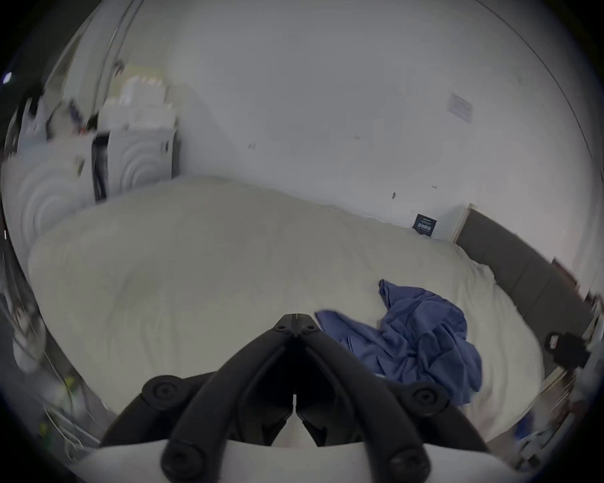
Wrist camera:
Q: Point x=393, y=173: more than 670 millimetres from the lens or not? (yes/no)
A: Yes.
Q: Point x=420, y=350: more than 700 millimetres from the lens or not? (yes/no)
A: No.
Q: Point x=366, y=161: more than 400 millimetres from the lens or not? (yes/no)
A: Yes.
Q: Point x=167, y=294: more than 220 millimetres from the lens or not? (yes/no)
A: Yes.
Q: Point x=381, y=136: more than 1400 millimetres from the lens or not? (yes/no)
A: No.
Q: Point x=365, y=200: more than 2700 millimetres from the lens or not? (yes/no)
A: No.
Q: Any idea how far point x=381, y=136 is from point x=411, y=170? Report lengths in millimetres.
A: 291 millimetres.
